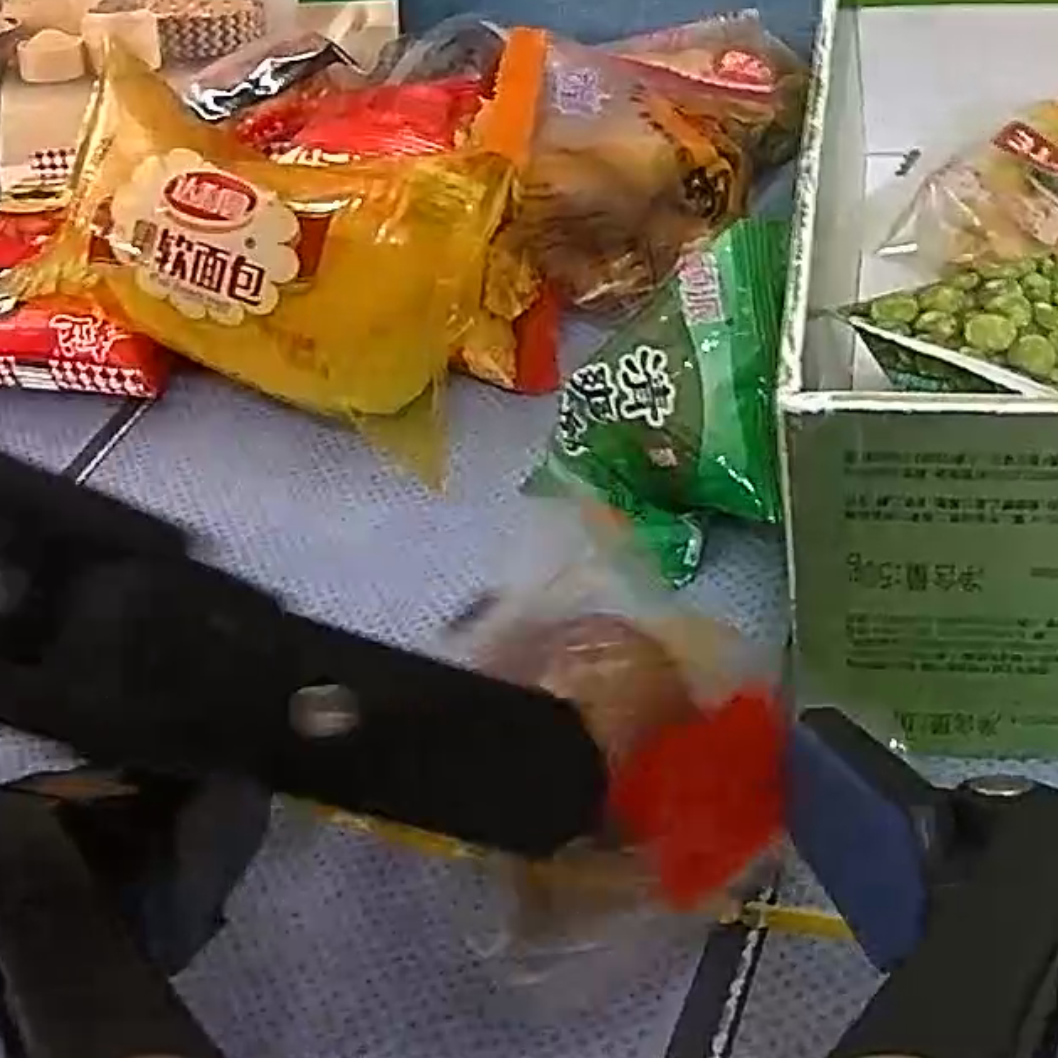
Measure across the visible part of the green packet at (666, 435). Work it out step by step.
True size ≈ 5.2 cm
Edges: (662, 570), (671, 274)
Size in pixels = √((671 − 662)² + (570 − 274)²) = 296 px
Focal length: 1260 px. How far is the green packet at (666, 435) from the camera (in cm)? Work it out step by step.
Depth = focal length × true size / size in pixels = 1260 × 5.2 / 296 = 22.1 cm
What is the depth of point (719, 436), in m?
0.21
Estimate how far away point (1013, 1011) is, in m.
0.06
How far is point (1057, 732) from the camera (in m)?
0.17
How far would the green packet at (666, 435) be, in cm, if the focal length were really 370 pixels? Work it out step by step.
Depth = focal length × true size / size in pixels = 370 × 5.2 / 296 = 6.5 cm
